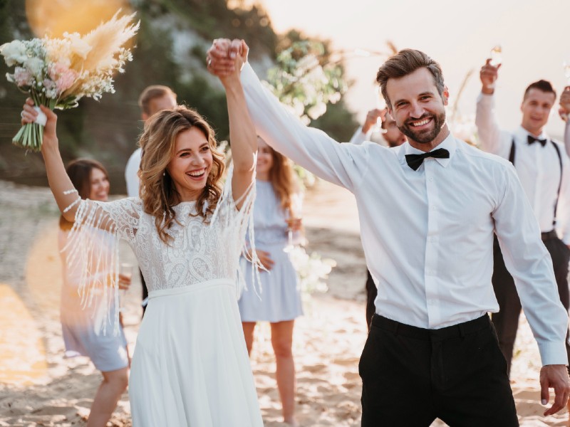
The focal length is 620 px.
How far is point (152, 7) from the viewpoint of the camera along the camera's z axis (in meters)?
27.5

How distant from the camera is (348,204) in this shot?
21.5 metres

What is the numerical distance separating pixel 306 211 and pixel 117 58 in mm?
17331

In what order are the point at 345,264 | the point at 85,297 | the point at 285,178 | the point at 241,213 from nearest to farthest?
the point at 241,213 < the point at 85,297 < the point at 285,178 < the point at 345,264

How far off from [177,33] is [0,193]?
14.0 meters

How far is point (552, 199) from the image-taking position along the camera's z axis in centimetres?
410

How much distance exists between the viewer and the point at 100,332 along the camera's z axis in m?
3.53

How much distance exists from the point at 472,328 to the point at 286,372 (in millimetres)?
2116

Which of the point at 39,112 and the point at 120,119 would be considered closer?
the point at 39,112

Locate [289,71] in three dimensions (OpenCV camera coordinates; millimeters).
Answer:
(46, -1415, 6125)

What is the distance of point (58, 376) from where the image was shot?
17.1 feet

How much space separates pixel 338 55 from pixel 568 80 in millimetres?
2649

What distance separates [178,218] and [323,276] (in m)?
3.43

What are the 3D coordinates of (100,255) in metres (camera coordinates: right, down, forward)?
(-0.84, 0.19, 2.80)

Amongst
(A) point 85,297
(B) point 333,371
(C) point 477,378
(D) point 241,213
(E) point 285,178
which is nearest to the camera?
(C) point 477,378

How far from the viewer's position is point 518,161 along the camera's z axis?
4.12m

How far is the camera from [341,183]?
2.42 metres

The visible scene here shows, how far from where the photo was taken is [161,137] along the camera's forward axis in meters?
2.61

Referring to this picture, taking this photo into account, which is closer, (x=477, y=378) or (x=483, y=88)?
(x=477, y=378)

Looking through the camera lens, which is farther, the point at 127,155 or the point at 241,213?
the point at 127,155

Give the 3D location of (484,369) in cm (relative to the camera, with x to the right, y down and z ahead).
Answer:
(71, 55, 218)

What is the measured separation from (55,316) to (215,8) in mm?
27726

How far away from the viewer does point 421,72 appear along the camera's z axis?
2.27 metres
